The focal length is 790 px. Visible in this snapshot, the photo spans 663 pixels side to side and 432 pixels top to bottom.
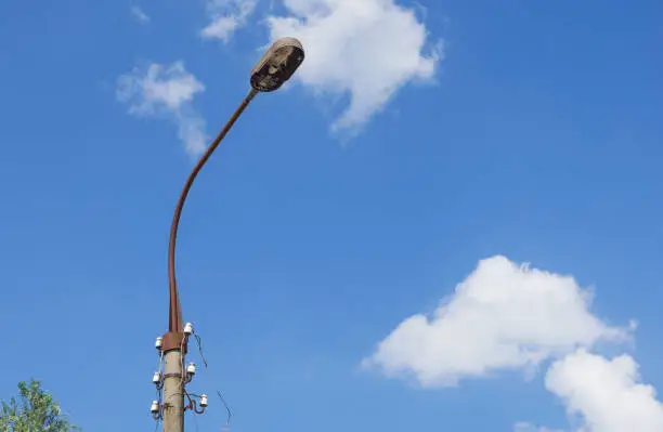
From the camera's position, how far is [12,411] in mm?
32406

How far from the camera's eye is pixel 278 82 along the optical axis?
23.1ft

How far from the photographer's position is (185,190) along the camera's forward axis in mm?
7496

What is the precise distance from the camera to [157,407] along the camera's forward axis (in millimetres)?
6359

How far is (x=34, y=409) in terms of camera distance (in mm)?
33219

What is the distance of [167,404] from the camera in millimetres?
6270

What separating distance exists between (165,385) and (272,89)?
2716 millimetres

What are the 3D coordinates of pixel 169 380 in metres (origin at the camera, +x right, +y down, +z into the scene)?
(-1.30, 1.33, 6.39)

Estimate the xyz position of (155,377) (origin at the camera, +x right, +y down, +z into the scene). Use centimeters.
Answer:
(-145, 133, 653)

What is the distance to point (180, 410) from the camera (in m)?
6.27

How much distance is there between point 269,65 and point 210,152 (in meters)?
1.06

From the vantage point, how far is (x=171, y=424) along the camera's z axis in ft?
20.3

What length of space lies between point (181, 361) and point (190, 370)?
12 cm

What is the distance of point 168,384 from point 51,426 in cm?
2965

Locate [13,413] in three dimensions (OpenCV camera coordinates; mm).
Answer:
(-12992, 8056, 32438)

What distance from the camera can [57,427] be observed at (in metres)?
33.3
